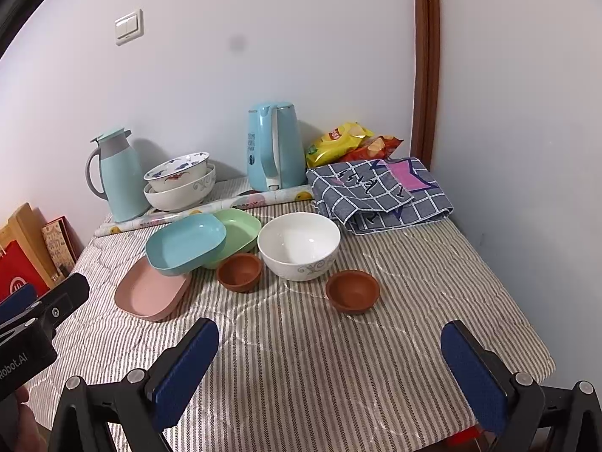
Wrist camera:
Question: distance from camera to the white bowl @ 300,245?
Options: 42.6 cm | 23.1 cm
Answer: 42.6 cm

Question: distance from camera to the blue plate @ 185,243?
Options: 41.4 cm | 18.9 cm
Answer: 41.4 cm

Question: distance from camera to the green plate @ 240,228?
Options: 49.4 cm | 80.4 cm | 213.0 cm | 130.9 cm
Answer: 49.4 cm

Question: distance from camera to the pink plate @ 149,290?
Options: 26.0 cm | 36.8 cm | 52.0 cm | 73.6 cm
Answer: 36.8 cm

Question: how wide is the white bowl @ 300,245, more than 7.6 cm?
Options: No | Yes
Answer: Yes

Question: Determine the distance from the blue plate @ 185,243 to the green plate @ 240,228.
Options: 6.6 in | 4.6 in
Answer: 4.6 in

